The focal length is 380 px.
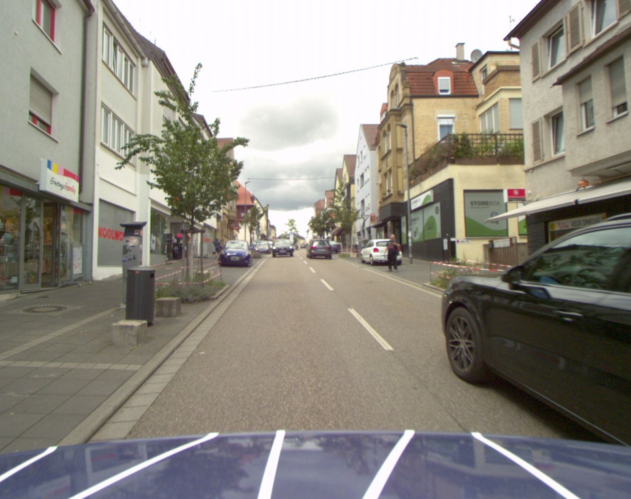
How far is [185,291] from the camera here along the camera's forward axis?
9469 mm

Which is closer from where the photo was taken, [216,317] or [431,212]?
[216,317]

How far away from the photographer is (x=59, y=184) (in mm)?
9712

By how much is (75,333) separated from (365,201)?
40804 mm

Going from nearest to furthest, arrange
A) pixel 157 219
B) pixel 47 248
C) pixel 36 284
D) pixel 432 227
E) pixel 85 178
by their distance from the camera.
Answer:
pixel 36 284
pixel 47 248
pixel 85 178
pixel 157 219
pixel 432 227

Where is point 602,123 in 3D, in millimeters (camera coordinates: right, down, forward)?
(7282, -3231, 10440)

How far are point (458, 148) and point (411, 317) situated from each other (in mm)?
15689

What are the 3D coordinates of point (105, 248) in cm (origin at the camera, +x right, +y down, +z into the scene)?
(-790, -2, 1356)

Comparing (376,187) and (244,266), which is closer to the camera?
(244,266)

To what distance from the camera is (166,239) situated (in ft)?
68.0

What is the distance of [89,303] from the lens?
9.17 m

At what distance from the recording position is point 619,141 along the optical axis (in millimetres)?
9958

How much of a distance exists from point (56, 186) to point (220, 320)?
20.3 ft

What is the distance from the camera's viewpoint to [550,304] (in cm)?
333

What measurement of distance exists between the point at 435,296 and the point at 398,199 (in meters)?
18.4

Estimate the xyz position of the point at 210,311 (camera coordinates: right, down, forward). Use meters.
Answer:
(-2.51, 1.45, 8.76)

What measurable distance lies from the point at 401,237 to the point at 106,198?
23.7 metres

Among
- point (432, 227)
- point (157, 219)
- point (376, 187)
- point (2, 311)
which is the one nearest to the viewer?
point (2, 311)

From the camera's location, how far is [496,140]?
849 inches

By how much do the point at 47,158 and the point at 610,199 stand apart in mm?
14457

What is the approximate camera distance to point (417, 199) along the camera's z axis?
25.7 m

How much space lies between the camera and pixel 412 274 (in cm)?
1744

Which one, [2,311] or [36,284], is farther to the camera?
[36,284]
